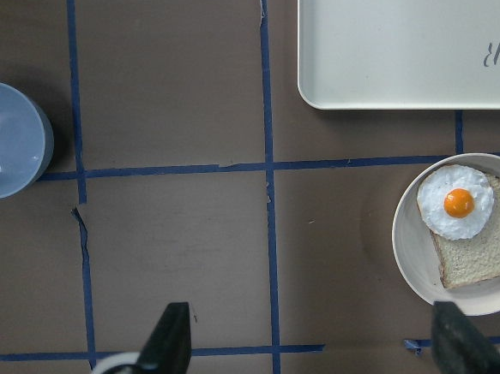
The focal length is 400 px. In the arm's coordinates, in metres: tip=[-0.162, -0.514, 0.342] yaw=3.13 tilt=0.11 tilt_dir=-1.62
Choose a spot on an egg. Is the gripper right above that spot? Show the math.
Egg: pixel (456, 193)
Going straight down, the gripper lands at: (288, 214)
Offset right in the image: about 0.199 m
Offset up in the image: about 0.025 m
Image right, in the arm's axes = (cos(yaw), sin(yaw)) = (cos(3.13), sin(3.13)) = (-1.000, 0.012)
Image up, in the arm's axes = (-sin(yaw), cos(yaw)) = (-0.012, -1.000)
Move = offset right * image right + offset up * image up = 0.199 * (-1.000, 0.012) + 0.025 * (-0.012, -1.000) = (-0.199, -0.023) m
Target = tip + move = (-0.162, -0.514) + (-0.199, -0.023) = (-0.361, -0.537) m
Length of the move = sqrt((-0.199)^2 + (-0.023)^2) = 0.200 m
Lined up (within 0.02 m)? 0.200 >= 0.02, so no
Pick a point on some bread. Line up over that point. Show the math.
Bread: pixel (496, 253)
Going straight down, the gripper lands at: (288, 214)
Offset right in the image: about 0.253 m
Offset up in the image: about -0.051 m
Image right, in the arm's axes = (cos(yaw), sin(yaw)) = (cos(3.13), sin(3.13)) = (-1.000, 0.012)
Image up, in the arm's axes = (-sin(yaw), cos(yaw)) = (-0.012, -1.000)
Move = offset right * image right + offset up * image up = 0.253 * (-1.000, 0.012) + (-0.051) * (-0.012, -1.000) = (-0.252, 0.054) m
Target = tip + move = (-0.162, -0.514) + (-0.252, 0.054) = (-0.414, -0.460) m
Length of the move = sqrt((-0.252)^2 + 0.054^2) = 0.258 m
Lined up to begin with (within 0.02 m)? 0.258 >= 0.02, so no
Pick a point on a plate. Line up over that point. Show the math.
Plate: pixel (490, 296)
Going straight down, the gripper lands at: (288, 214)
Offset right in the image: about 0.249 m
Offset up in the image: about -0.105 m
Image right, in the arm's axes = (cos(yaw), sin(yaw)) = (cos(3.13), sin(3.13)) = (-1.000, 0.012)
Image up, in the arm's axes = (-sin(yaw), cos(yaw)) = (-0.012, -1.000)
Move = offset right * image right + offset up * image up = 0.249 * (-1.000, 0.012) + (-0.105) * (-0.012, -1.000) = (-0.248, 0.108) m
Target = tip + move = (-0.162, -0.514) + (-0.248, 0.108) = (-0.410, -0.406) m
Length of the move = sqrt((-0.248)^2 + 0.108^2) = 0.270 m
Lined up to begin with (within 0.02 m)? 0.270 >= 0.02, so no
